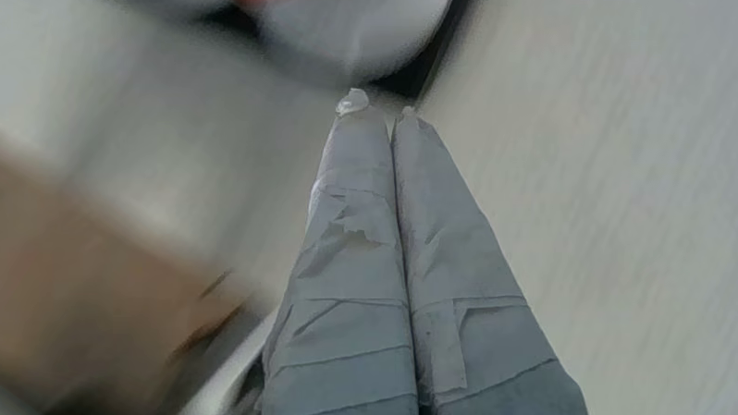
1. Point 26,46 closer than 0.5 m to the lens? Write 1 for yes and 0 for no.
1
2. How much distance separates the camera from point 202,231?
0.324 m
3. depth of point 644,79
0.261 m
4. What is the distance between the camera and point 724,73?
0.251 m
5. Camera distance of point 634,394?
0.252 m
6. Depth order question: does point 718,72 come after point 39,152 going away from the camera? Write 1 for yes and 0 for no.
0
